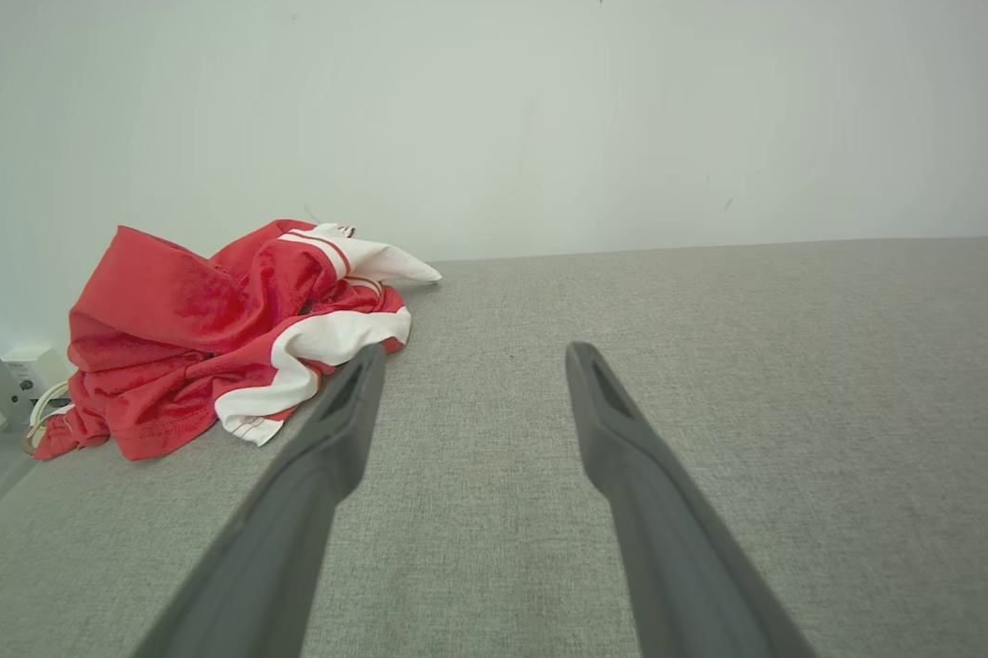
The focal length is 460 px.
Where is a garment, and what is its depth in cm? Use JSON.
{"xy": [209, 337], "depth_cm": 26.6}
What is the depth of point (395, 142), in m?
0.567
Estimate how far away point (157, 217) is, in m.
0.633
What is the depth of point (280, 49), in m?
0.530
